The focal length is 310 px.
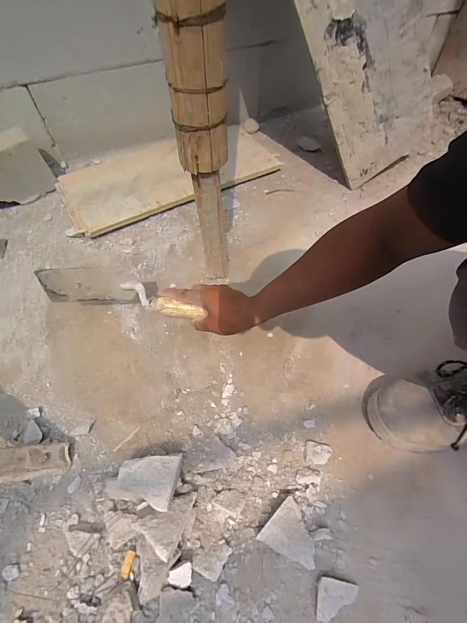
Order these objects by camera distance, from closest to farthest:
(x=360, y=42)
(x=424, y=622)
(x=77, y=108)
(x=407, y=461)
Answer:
(x=424, y=622) → (x=407, y=461) → (x=360, y=42) → (x=77, y=108)

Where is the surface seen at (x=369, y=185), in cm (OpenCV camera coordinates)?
(36.3, -33.7, 83.4)

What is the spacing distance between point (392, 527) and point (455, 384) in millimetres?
211

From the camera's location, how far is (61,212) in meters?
0.799

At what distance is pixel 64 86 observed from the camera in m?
0.798

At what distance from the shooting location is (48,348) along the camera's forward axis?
0.568 m

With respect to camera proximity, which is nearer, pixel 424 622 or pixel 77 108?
pixel 424 622

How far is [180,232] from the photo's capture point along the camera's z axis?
0.742 meters

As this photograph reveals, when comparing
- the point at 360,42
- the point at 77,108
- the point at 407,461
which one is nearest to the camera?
the point at 407,461

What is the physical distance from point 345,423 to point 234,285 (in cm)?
32.7

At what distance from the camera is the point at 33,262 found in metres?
0.704

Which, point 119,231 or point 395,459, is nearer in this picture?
point 395,459

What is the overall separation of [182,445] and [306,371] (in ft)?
0.760

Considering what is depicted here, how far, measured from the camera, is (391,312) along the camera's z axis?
599 mm

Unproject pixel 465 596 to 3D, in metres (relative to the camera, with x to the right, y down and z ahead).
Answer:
(0.271, 0.333, 0.365)

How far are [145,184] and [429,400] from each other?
0.765m

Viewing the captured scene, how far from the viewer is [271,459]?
45.0 cm

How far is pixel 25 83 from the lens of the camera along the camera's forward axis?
2.474ft

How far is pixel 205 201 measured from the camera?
0.479 meters

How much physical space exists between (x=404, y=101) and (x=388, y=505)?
2.709 ft

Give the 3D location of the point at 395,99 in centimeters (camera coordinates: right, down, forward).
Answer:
(37.0, -48.4, 71.1)

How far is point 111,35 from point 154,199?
1.332 ft

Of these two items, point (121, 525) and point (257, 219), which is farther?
point (257, 219)
